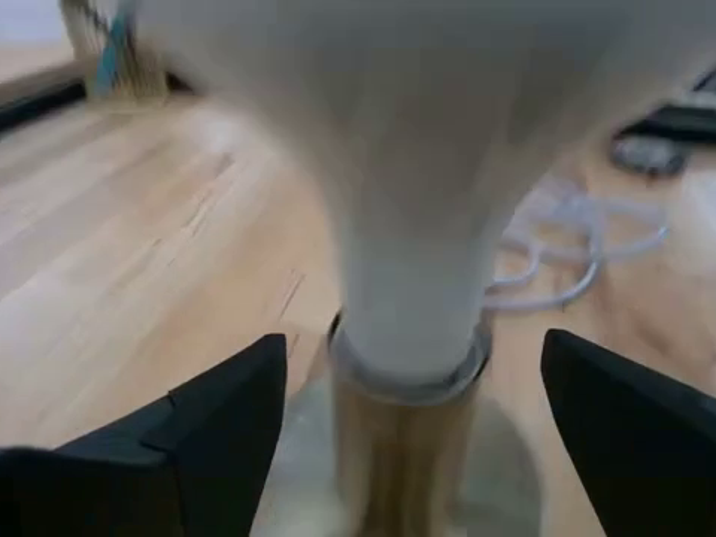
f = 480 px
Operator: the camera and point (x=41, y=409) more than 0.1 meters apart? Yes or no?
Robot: Yes
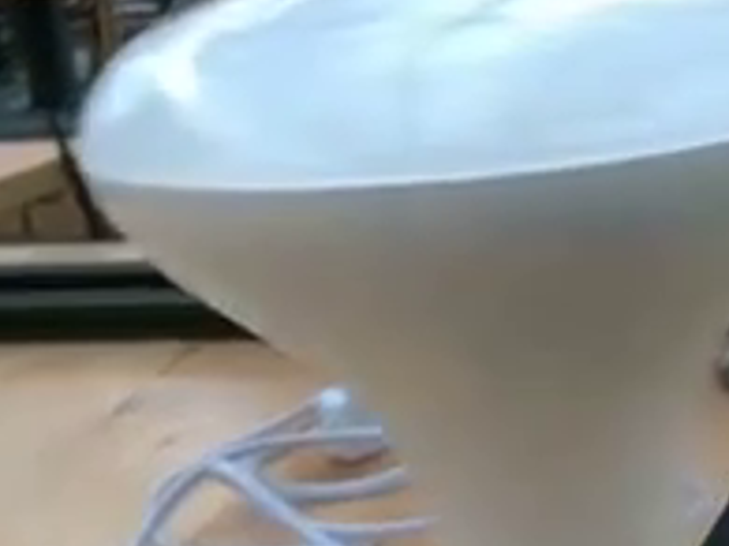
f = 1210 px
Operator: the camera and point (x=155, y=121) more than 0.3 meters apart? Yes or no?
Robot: No
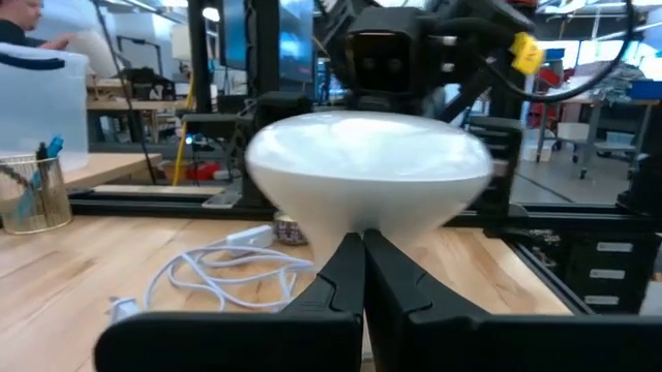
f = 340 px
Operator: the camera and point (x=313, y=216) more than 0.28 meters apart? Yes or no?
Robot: No
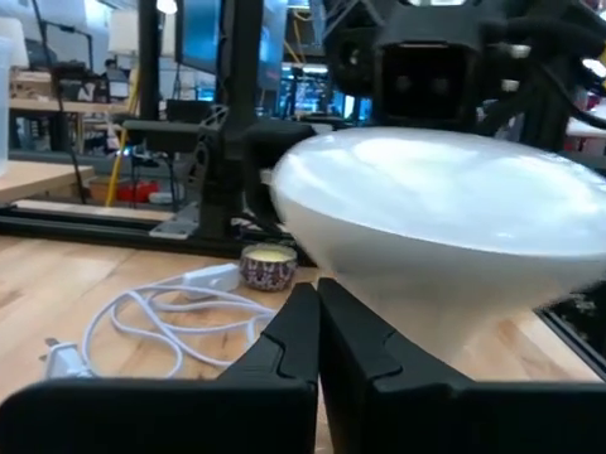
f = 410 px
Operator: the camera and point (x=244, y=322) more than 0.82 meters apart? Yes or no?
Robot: No
